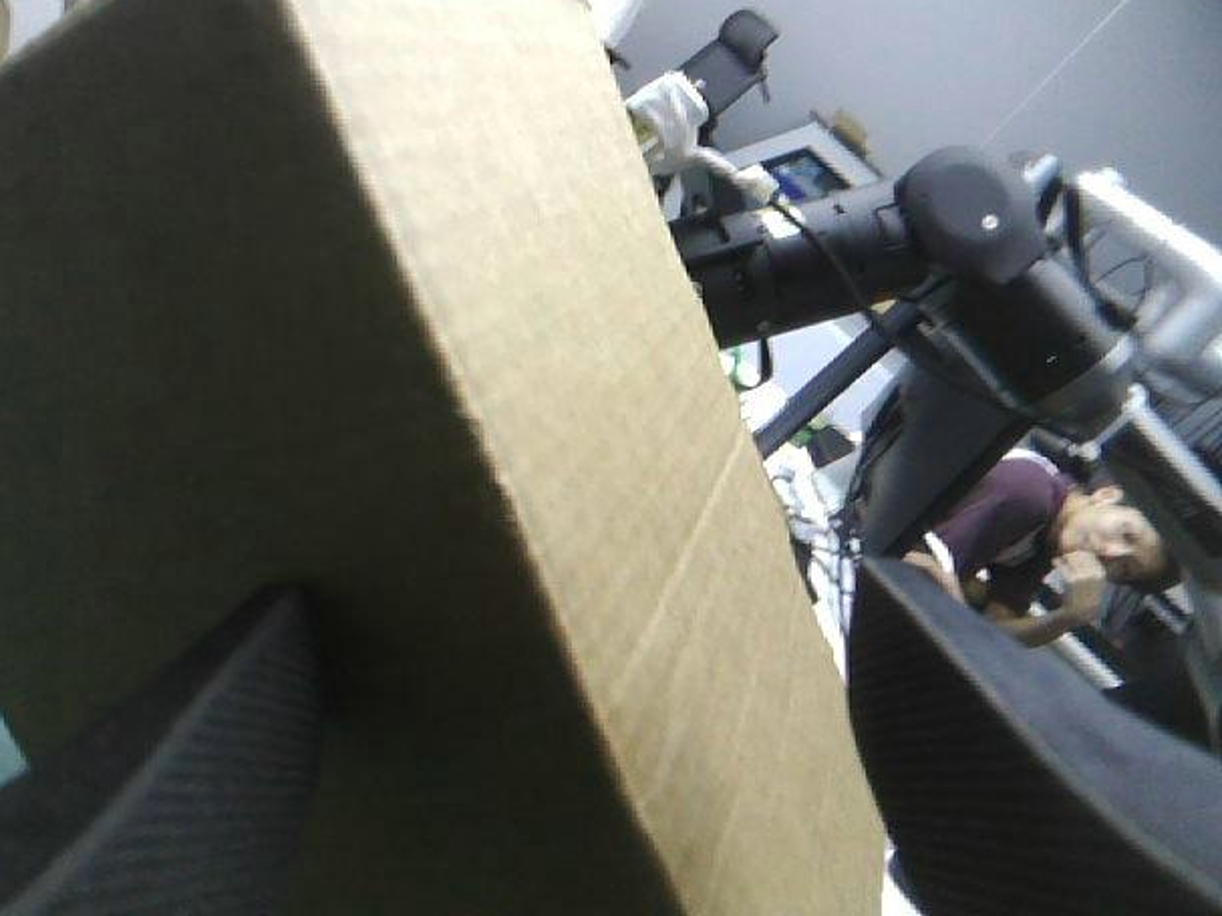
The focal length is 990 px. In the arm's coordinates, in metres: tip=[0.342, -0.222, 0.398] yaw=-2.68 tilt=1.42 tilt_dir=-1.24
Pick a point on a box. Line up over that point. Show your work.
Box: pixel (339, 353)
Spot straight below the gripper: (583, 644)
Gap right in the image ≈ -0.044 m
Gap up in the image ≈ 0.008 m
Image right, in the arm's axes = (cos(yaw), sin(yaw)) = (cos(-2.68), sin(-2.68)) = (-0.895, -0.445)
Image up, in the arm's axes = (-sin(yaw), cos(yaw)) = (0.445, -0.895)
Move = gap right · image right + gap up · image up = -0.044 · (-0.895, -0.445) + 0.008 · (0.445, -0.895) = (0.043, 0.012) m
Target = tip + move = (0.342, -0.222) + (0.043, 0.012) = (0.385, -0.210) m
Distance to move = √(0.043² + 0.012²) = 0.045 m
Lined up before moving (within 0.02 m)? 0.045 ≥ 0.02, so no
